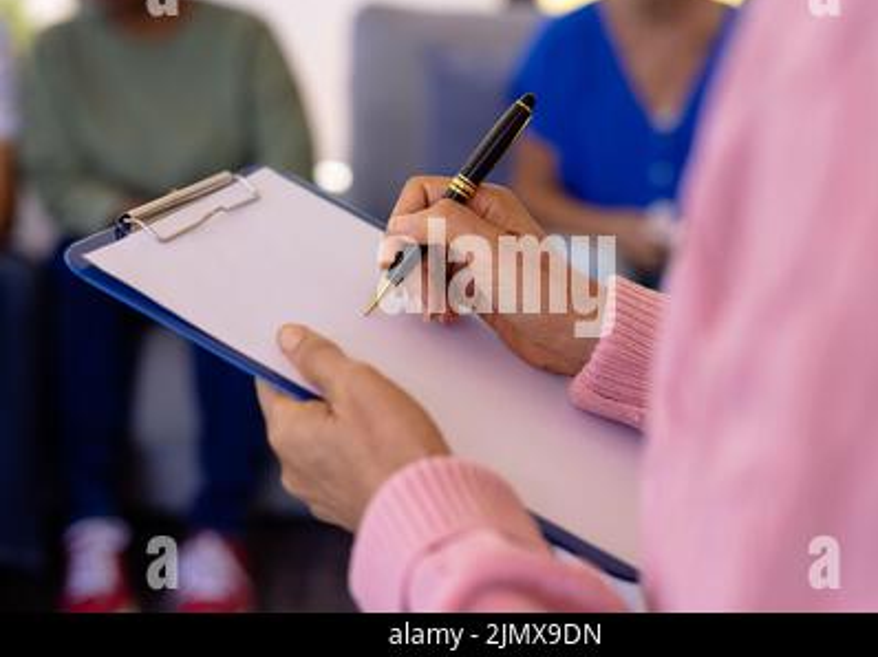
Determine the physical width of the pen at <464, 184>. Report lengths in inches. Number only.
0.5
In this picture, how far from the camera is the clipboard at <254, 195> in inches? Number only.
43.0
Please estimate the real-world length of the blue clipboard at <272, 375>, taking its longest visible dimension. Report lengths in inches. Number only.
11.2
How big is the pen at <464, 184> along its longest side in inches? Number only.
5.5
